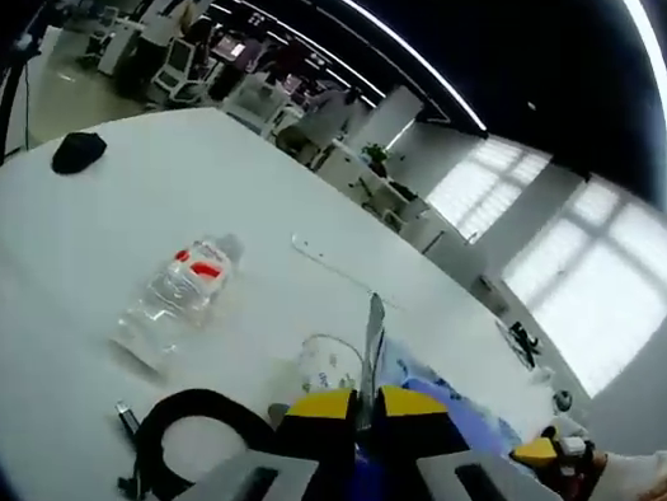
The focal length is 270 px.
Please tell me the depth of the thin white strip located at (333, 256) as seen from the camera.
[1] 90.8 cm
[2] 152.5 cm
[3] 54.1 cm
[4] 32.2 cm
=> 3
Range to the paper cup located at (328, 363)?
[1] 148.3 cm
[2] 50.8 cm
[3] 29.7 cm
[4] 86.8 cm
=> 3
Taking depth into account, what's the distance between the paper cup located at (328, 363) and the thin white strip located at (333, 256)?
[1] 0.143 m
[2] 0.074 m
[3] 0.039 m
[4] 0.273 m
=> 4
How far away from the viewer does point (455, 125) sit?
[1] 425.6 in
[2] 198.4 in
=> 2
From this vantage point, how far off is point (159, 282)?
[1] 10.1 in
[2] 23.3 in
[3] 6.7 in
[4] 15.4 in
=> 3
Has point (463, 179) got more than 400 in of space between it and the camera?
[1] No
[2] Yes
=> 1
